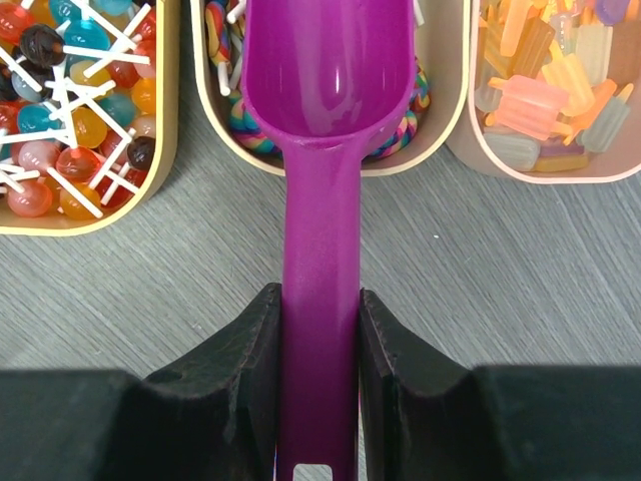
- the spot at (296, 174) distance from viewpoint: 0.123 meters
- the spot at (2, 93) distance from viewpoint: 0.162 meters
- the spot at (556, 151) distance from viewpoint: 0.203 meters
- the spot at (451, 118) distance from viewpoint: 0.171 meters
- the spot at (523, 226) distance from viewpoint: 0.232 meters
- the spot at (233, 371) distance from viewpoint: 0.078 meters
